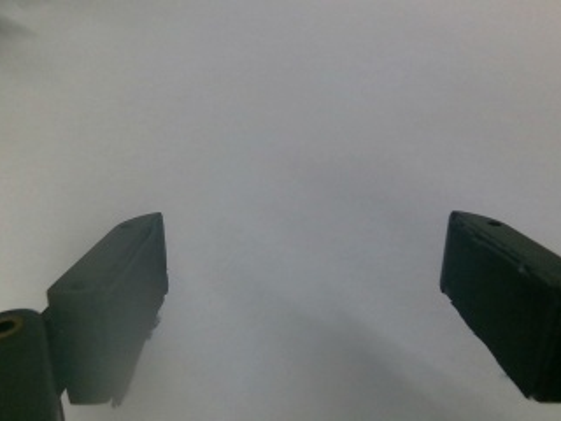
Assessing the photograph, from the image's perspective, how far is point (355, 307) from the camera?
0.143 metres

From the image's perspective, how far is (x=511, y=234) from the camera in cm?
8.4

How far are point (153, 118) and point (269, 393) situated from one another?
6.14 inches

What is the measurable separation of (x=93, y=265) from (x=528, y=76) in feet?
0.837

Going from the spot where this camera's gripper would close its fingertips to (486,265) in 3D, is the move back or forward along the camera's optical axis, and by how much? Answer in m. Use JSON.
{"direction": "back", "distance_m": 0.032}

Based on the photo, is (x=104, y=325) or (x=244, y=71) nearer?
(x=104, y=325)

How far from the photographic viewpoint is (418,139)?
0.641ft

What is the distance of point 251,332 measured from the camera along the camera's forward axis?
0.138 metres

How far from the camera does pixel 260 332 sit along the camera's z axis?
138 millimetres

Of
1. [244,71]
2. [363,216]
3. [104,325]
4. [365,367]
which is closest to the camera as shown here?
[104,325]

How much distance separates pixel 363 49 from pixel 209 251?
171mm

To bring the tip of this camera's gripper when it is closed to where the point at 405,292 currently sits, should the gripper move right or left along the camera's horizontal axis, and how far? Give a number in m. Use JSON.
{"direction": "right", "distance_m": 0.042}

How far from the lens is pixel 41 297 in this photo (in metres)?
0.147

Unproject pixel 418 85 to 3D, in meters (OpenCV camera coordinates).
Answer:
(0.080, -0.073, 0.223)

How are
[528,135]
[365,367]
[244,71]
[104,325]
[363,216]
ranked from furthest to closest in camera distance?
[244,71] > [528,135] > [363,216] > [365,367] > [104,325]

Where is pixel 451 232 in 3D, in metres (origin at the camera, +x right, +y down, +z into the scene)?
(0.041, 0.005, 0.093)

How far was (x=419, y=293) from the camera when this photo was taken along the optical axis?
5.73 inches

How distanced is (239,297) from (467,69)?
195mm

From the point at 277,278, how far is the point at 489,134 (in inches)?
5.33

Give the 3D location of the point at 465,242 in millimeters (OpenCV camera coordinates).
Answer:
(42, 7, 87)

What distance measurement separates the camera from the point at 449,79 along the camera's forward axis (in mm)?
226

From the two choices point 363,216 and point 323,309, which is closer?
point 323,309

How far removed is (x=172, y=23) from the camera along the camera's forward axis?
0.275 metres

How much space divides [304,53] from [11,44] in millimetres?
207

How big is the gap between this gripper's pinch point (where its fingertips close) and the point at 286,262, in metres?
0.045

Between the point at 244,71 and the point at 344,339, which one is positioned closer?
the point at 344,339

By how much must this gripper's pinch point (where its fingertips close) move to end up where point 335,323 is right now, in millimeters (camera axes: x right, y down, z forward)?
(14, 35, 27)
